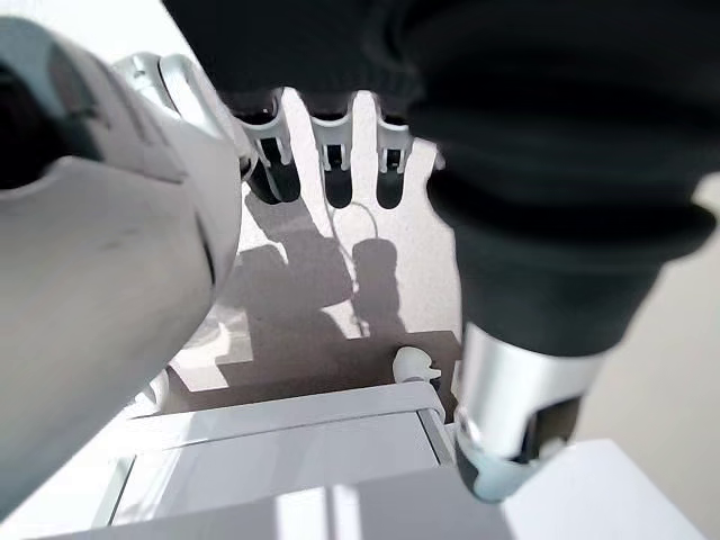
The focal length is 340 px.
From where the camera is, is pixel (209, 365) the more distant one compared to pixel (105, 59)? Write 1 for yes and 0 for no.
1
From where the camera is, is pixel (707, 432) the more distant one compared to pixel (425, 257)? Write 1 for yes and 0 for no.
0
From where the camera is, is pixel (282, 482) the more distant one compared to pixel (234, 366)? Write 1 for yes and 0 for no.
0
